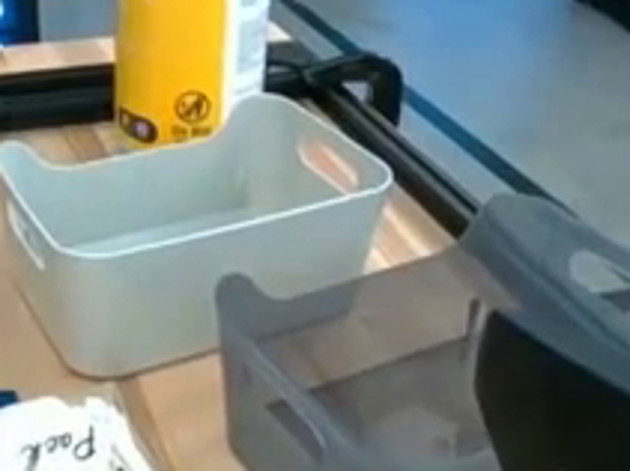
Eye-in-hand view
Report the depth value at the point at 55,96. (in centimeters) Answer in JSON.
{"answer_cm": 75.1}
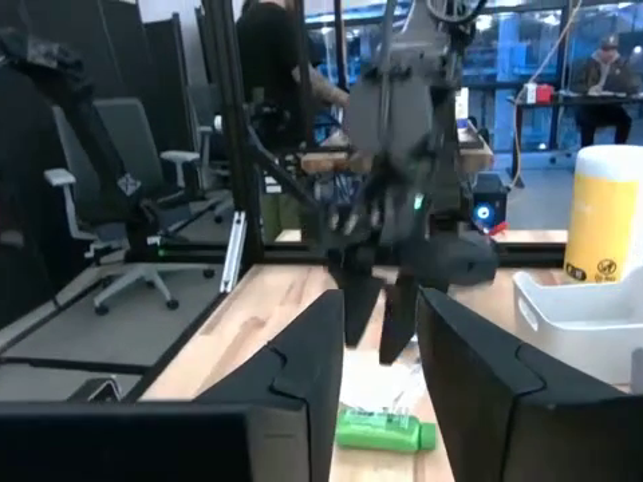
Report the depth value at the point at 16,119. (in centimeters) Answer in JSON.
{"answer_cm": 225.9}
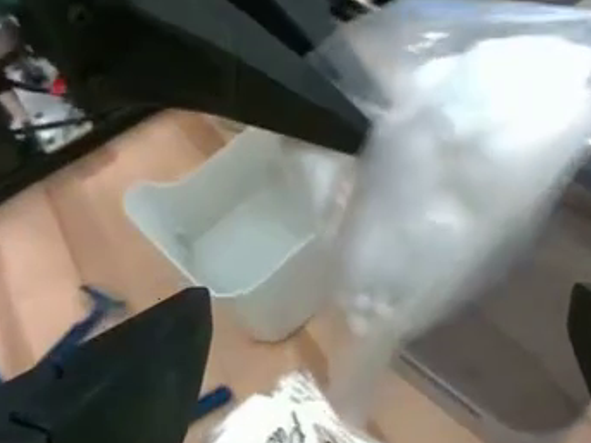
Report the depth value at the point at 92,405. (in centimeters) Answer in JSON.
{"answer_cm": 6.8}
